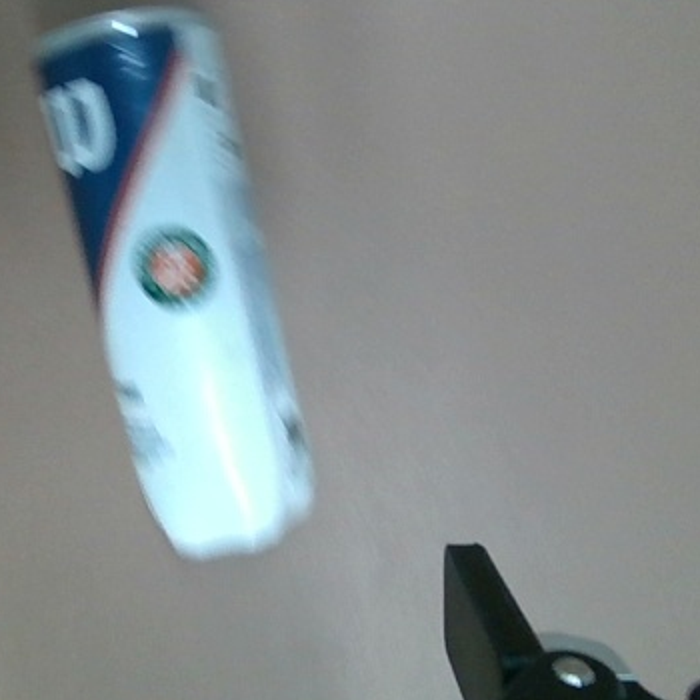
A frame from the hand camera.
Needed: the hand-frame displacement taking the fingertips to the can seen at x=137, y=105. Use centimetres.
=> left by 3.1 cm; up by 10.5 cm; forward by 10.3 cm
